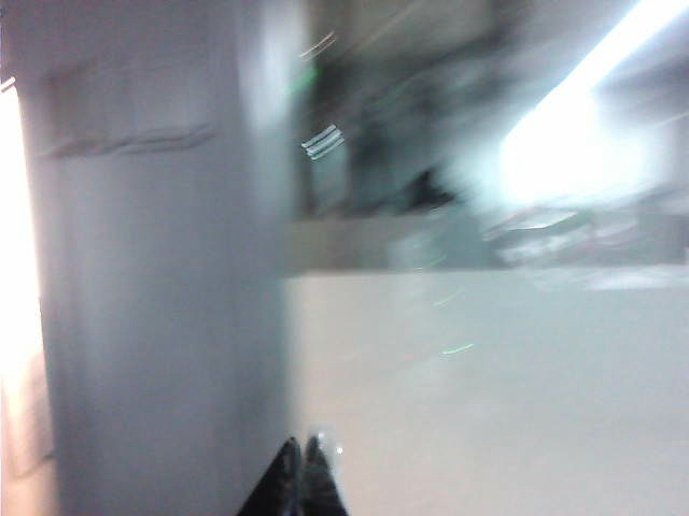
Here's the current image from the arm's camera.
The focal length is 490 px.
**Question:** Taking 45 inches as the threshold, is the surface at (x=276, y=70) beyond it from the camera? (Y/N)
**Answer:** N

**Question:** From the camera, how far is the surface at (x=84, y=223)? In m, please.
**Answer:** The surface at (x=84, y=223) sits about 0.563 meters away.

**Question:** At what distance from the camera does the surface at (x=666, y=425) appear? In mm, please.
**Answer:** Roughly 481 millimeters.

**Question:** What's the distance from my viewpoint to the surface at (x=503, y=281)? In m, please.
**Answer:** The camera is 0.510 meters from the surface at (x=503, y=281).

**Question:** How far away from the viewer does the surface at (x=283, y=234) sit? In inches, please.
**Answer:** Approximately 21.5 inches.

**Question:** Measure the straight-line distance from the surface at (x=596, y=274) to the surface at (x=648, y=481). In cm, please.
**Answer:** Close to 21.2 centimeters.

